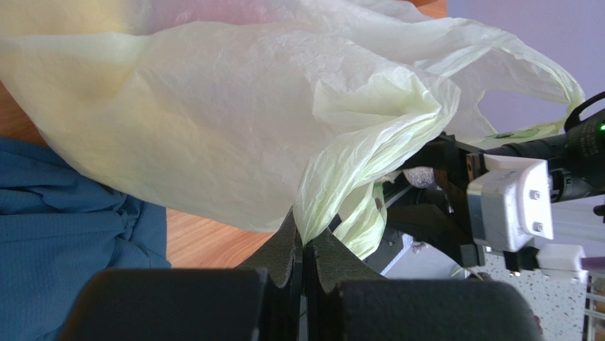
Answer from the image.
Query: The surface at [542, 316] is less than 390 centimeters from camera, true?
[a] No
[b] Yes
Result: b
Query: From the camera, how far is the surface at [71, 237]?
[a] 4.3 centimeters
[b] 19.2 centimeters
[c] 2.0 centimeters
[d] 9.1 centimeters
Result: b
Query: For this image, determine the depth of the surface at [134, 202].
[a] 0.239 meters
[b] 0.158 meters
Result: a
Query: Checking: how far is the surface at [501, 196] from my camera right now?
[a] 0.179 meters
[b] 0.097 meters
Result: a
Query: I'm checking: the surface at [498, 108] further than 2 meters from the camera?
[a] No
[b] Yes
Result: a
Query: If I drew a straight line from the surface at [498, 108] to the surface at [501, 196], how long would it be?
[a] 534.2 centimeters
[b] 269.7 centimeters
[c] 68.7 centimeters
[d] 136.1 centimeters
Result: c
